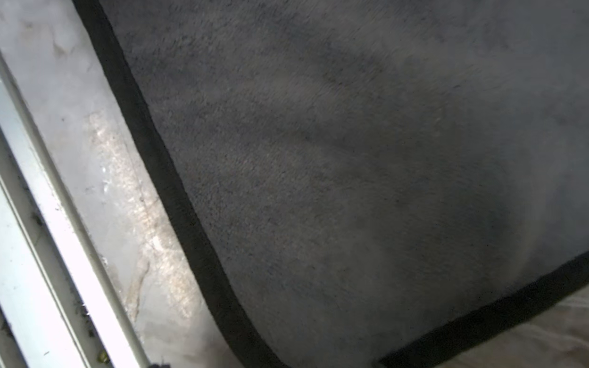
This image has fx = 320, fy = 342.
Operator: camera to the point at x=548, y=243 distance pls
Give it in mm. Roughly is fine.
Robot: roughly 131 mm
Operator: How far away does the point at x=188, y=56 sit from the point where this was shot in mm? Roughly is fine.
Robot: roughly 127 mm
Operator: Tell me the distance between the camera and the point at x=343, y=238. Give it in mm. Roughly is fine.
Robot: roughly 125 mm
